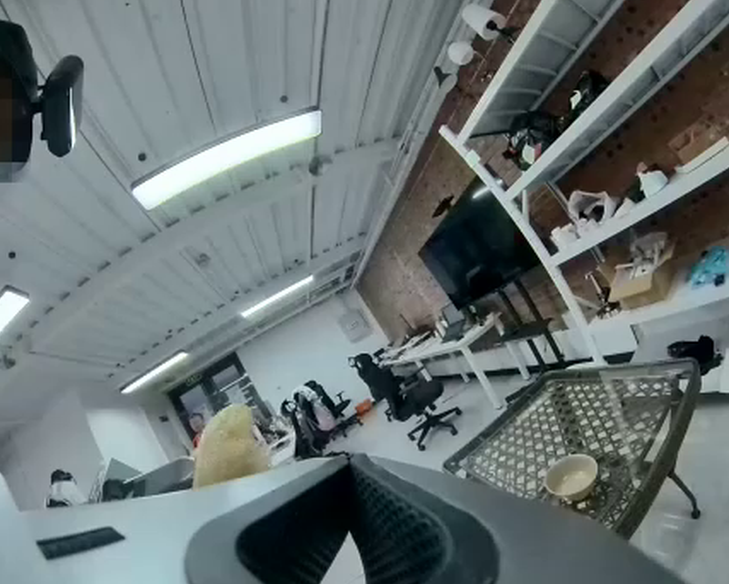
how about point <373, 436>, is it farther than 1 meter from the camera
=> Yes.
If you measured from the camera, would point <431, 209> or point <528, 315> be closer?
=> Point <528, 315>.
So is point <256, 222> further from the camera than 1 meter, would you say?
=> Yes.
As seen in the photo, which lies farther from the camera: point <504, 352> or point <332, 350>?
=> Point <332, 350>.
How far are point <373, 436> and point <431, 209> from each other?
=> 2.86 meters.
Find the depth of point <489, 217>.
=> 1.59 meters.
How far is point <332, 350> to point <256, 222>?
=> 2.89 meters.
